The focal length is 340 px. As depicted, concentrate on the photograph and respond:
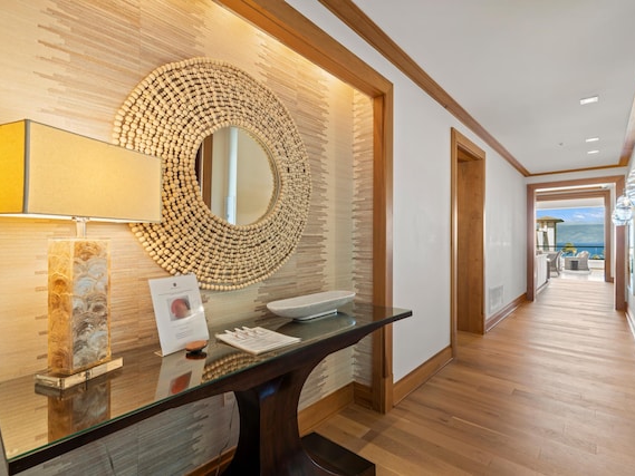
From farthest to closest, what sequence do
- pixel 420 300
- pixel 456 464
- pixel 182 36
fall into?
pixel 420 300 → pixel 456 464 → pixel 182 36

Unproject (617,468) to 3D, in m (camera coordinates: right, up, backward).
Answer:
(1.60, -1.23, -1.78)

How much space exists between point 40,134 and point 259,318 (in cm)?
125

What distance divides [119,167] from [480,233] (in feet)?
13.6

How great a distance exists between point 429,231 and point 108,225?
8.05 ft

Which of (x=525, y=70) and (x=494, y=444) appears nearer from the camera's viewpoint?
(x=494, y=444)

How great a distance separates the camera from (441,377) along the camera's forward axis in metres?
2.96

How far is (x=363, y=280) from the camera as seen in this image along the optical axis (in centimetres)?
246

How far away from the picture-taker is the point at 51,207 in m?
0.86

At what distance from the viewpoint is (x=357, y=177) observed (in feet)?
8.21

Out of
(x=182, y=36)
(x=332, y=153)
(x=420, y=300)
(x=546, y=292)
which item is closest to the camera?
(x=182, y=36)

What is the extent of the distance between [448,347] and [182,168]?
2.98 metres

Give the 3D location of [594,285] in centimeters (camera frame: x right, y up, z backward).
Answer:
(707, -123, -853)

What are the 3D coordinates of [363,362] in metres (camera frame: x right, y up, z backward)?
(0.34, -0.93, -2.49)

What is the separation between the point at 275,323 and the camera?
5.44 ft

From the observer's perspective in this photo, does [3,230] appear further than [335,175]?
No

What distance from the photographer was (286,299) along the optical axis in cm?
192

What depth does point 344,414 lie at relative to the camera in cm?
235

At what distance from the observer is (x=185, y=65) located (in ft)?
4.83

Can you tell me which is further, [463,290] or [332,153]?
[463,290]

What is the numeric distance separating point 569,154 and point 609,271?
6.50 metres

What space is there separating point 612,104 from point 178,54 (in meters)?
3.93

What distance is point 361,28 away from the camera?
2.09m
